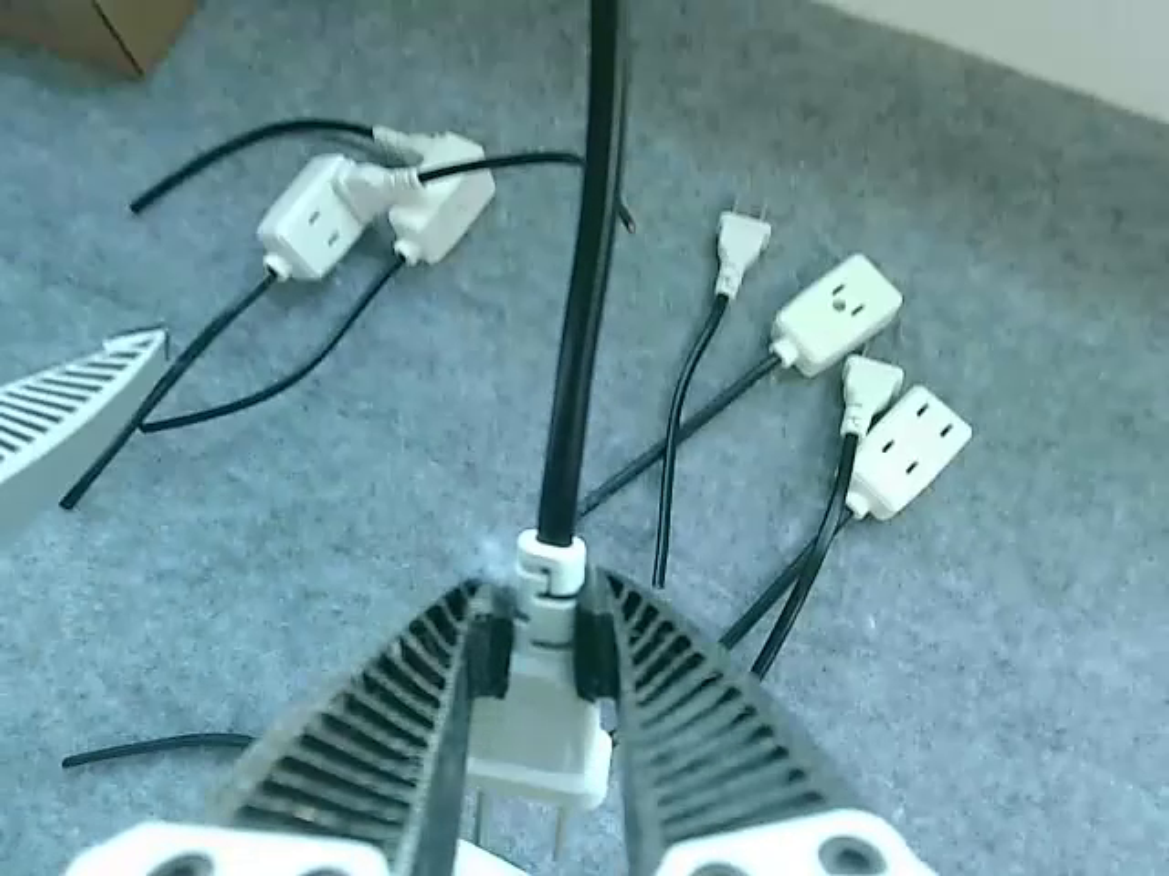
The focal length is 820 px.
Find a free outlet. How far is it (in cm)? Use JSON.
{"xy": [839, 307], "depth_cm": 33.9}
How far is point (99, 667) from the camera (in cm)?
30.7
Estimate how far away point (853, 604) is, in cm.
31.7
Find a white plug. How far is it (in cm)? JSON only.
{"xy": [539, 740], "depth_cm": 12.8}
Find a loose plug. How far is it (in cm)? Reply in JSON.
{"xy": [740, 243], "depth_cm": 35.7}
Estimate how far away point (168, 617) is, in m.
0.31
